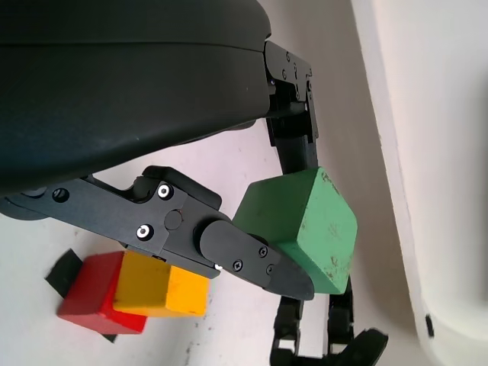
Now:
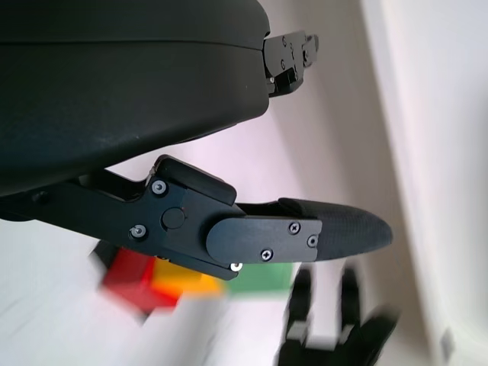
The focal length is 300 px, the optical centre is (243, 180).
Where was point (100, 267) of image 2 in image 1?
[57, 294]
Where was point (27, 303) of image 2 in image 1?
out of view
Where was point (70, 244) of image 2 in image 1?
[18, 274]
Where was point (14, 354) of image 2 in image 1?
out of view
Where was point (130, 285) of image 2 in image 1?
[89, 315]
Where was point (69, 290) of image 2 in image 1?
[18, 326]
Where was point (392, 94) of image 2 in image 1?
[380, 88]
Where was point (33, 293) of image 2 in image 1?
out of view
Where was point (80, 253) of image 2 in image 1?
[31, 282]
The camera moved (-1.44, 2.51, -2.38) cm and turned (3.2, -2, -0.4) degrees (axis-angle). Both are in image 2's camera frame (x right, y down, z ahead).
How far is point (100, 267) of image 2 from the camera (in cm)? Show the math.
In image 1: (57, 294)
Lens distortion: small
Corrected for the turn = (57, 294) rotated by (-3.2, 2, 0.4) degrees = (66, 310)
Parallax in y = 310 − 267 = 43 px
Pixels from centre = 310 − 180 = 130 px
Depth = (focal length × move down − pixels from centre × move ahead) ÷ parallax = (300 × 2.51 − 130 × (-2.38)) ÷ 43 = (753 − (-309.4)) ÷ 43 = 1062.4 ÷ 43 = 24.7 cm
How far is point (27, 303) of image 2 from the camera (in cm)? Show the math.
In image 1: out of view, so can't triangulate
Depth ≈ 19.3 cm
